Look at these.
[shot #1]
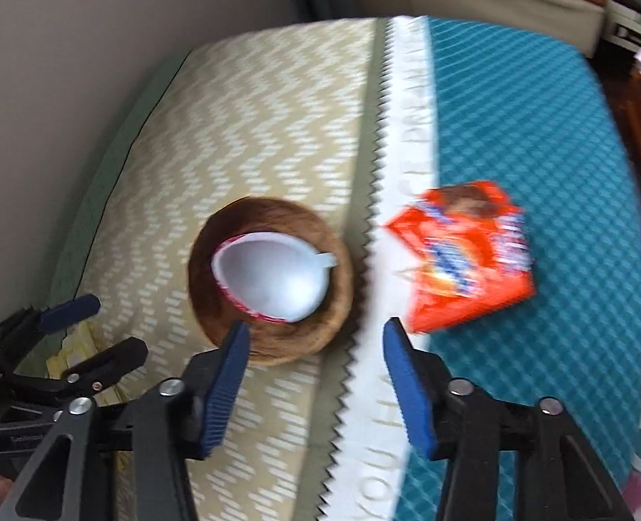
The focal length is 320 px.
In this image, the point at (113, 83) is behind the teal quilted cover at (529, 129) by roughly 16.0 centimetres.
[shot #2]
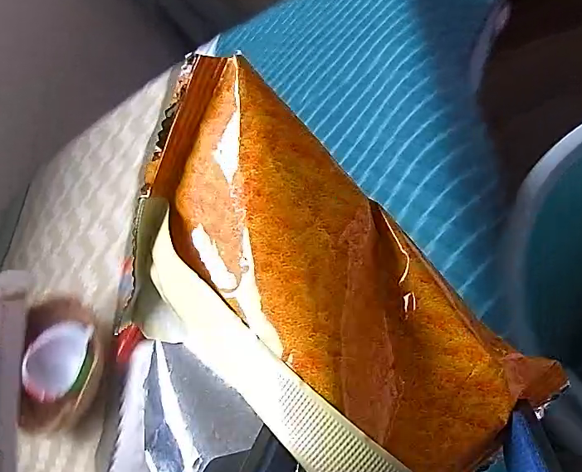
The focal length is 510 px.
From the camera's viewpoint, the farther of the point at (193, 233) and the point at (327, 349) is the point at (193, 233).
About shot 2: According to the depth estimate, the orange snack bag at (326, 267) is 10.3 centimetres from the camera.
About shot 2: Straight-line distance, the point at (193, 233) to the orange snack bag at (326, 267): 3.3 centimetres.
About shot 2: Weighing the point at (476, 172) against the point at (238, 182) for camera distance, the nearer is the point at (238, 182).
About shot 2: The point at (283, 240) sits 10.3 centimetres from the camera.
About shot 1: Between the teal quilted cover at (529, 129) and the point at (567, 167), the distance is 4.5 centimetres.
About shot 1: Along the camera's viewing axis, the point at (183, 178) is 28.2 centimetres out.
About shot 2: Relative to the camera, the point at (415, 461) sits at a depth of 9.3 centimetres.
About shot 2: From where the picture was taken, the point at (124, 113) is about 53.6 centimetres away.
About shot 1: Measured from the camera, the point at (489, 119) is 22.0 centimetres away.
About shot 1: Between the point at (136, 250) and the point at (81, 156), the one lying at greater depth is the point at (81, 156).
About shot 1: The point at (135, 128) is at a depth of 34.6 centimetres.
